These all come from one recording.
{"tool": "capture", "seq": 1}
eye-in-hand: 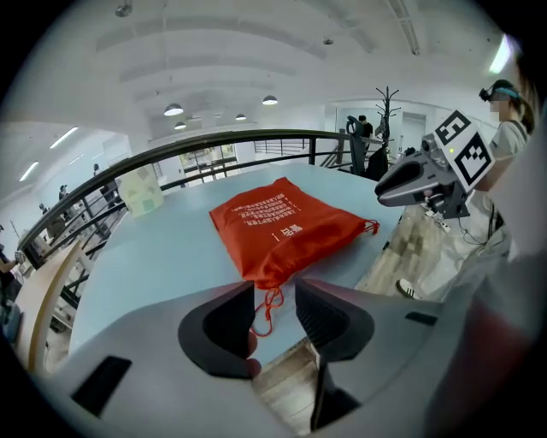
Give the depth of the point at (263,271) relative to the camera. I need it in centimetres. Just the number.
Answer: 15.2
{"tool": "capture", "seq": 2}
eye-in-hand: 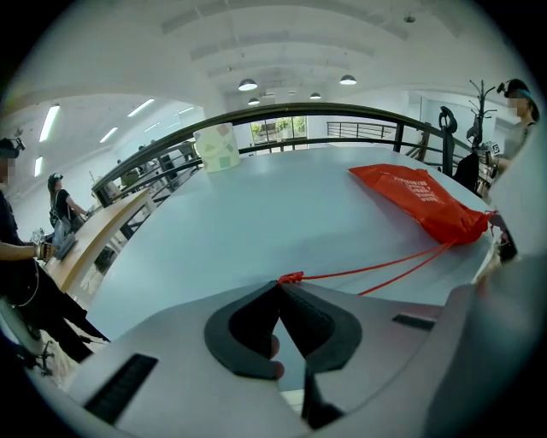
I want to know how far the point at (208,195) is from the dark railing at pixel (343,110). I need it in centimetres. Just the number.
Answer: 89.9
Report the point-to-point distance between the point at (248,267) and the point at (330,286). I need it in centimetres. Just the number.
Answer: 9.2
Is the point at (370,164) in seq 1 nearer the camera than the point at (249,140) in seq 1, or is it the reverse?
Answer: point at (249,140) in seq 1
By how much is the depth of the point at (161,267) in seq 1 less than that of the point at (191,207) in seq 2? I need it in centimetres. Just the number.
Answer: 8.5
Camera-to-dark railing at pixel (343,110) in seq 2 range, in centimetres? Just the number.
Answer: 61.1
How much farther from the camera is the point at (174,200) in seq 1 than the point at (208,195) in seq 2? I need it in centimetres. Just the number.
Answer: 16.1
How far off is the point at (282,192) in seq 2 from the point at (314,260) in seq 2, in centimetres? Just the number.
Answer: 17.7
